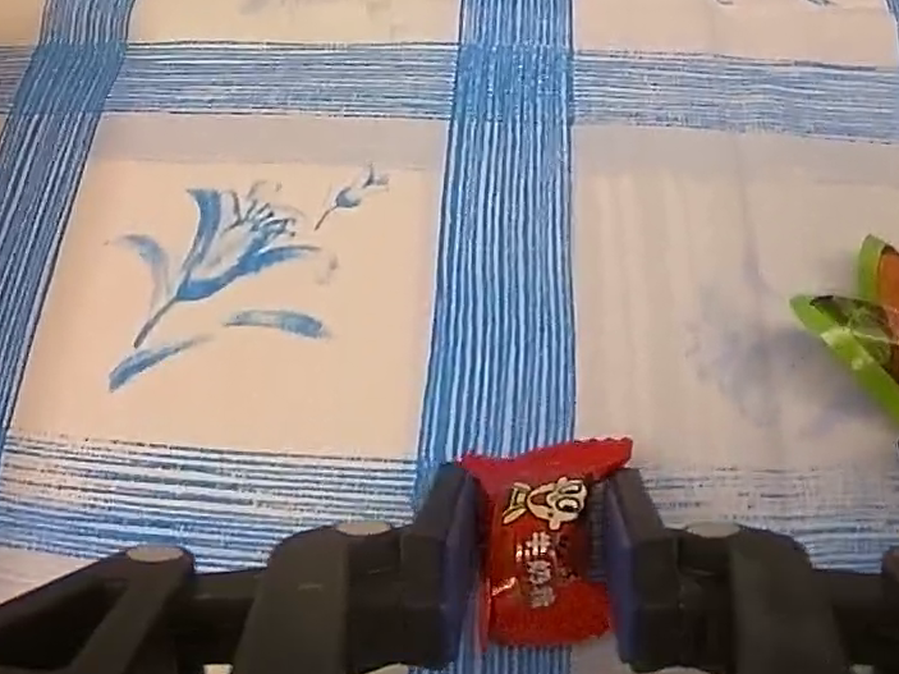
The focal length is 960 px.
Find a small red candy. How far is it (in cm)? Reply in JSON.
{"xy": [545, 558], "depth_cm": 14.0}
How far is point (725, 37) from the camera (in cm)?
23.7
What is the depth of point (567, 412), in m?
0.18
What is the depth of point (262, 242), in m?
0.20
